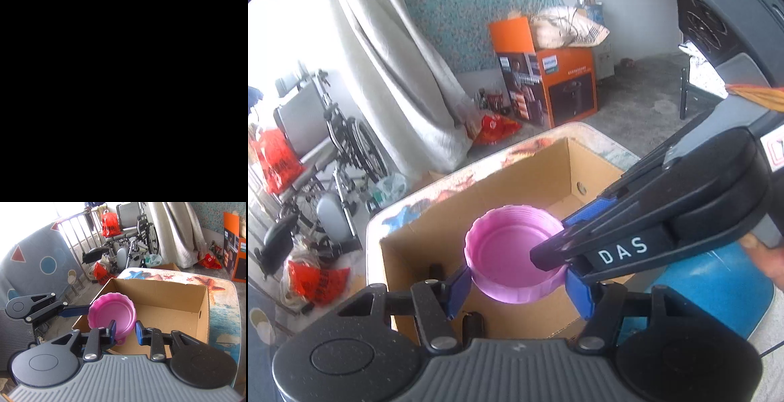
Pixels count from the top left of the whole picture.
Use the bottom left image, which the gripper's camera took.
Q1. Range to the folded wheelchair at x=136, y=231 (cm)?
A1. 115.7 centimetres

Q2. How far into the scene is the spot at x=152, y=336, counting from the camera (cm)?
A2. 8.2 centimetres

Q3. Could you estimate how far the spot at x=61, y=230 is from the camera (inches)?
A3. 45.6 inches

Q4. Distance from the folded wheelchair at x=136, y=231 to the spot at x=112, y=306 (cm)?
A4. 124.7 centimetres

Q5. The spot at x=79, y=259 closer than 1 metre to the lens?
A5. no

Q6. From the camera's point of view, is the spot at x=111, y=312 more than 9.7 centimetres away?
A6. yes

